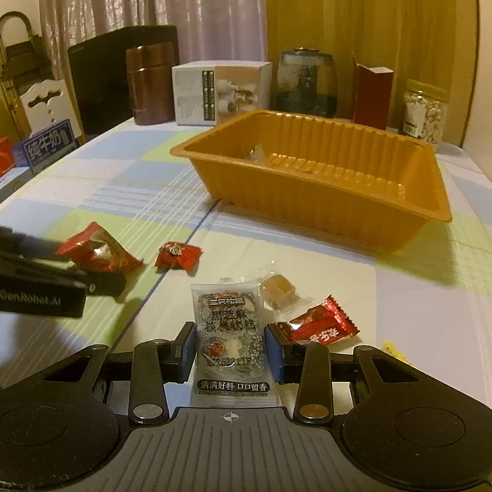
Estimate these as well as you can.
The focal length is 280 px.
1. If a cloth were dragged sideways across the view toward the left, which would be the final one it met, the red wrapper or the small red candy @ (178, 259)?
the small red candy
2. Is the small red candy @ (178, 259) the wrong answer to 'which is more to the left in this image, the small red candy @ (178, 259) or the red wrapper?'
no
